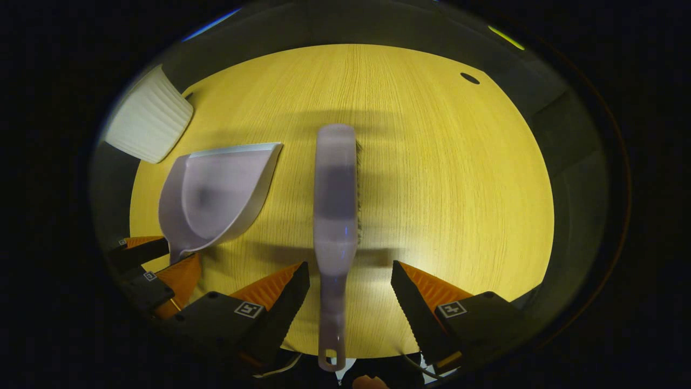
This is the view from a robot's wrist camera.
From where the picture was taken, the dustpan at (216,194) is about 196 mm away.
The point at (313,159) is at a depth of 197 mm.
The camera is separated from the point at (268,254) by 174 mm.
Depth-wise, of the point at (402,169) and the point at (289,303), the nearer is the point at (289,303).
As far as I can tell, the point at (356,324) is 151 mm from the camera.
The dustpan at (216,194) and the point at (356,324) are 266 mm apart.
The distance from the camera to the point at (446,147) is 191 mm.
The point at (375,256) lies at roughly 169 mm from the camera.
